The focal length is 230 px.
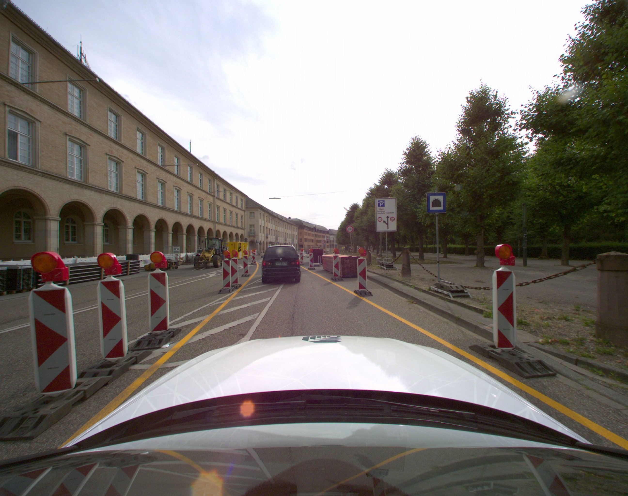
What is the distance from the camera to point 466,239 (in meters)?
36.0

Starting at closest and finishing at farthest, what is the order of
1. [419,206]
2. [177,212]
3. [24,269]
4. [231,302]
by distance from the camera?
[231,302] → [24,269] → [419,206] → [177,212]

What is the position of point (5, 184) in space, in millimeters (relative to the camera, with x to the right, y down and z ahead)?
(-15628, -3044, 11751)

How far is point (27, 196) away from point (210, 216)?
80.9 feet

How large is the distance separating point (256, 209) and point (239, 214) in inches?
637

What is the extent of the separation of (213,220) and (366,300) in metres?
36.6

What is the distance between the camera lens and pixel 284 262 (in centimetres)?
989

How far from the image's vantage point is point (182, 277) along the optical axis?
13.5 meters

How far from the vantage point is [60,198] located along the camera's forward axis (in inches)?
569

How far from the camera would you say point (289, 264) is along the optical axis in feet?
32.5

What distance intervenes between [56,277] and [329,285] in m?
12.4

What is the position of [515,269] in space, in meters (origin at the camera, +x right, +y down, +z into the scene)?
(11.12, 1.26, 13.23)

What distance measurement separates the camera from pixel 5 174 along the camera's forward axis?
38.7 feet

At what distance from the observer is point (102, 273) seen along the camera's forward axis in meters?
13.1

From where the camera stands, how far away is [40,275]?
10109mm

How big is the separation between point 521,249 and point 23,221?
5019 cm

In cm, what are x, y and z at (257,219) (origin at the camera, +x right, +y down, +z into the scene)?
(-1713, -760, 6658)

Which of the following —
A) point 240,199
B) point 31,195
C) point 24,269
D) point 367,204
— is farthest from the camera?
point 240,199

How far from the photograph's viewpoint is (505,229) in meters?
28.5

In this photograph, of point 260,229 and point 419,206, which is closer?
point 419,206

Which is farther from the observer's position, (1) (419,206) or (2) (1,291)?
(1) (419,206)

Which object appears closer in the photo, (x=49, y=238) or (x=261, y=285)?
(x=261, y=285)

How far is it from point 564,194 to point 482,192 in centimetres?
897
